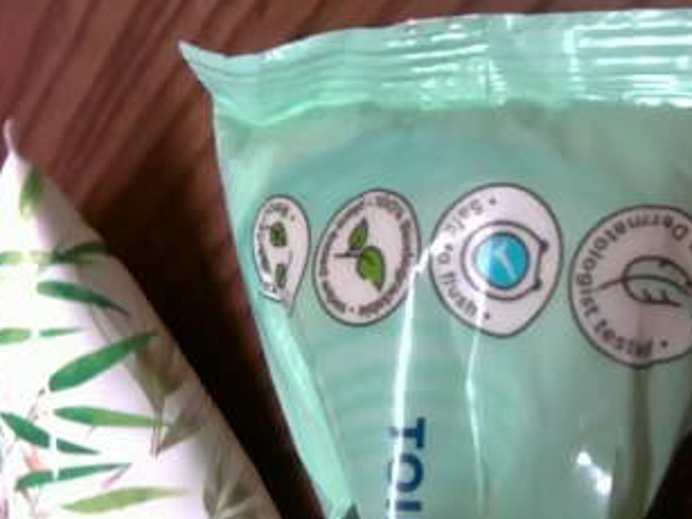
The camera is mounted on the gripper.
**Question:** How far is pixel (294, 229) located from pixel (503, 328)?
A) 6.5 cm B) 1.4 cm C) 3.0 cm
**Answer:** C) 3.0 cm

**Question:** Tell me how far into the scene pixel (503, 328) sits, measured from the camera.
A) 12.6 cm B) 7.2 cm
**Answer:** B) 7.2 cm

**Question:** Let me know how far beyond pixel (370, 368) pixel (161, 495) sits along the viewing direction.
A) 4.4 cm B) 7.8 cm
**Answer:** A) 4.4 cm

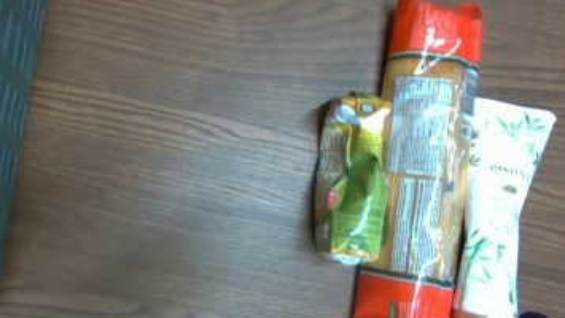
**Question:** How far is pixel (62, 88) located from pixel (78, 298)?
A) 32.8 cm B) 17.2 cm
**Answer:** B) 17.2 cm

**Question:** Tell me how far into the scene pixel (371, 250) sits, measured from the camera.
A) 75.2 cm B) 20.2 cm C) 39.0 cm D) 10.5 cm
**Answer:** C) 39.0 cm

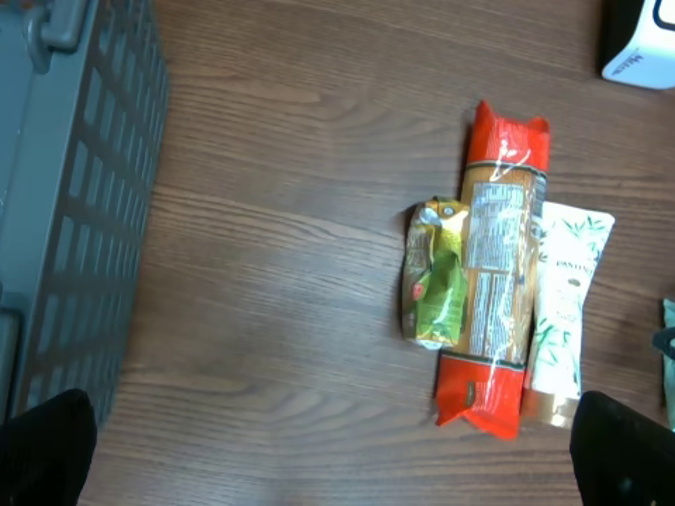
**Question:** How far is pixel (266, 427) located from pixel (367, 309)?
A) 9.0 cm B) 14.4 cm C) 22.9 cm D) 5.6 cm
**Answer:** B) 14.4 cm

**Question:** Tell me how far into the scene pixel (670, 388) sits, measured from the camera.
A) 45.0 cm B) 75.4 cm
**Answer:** A) 45.0 cm

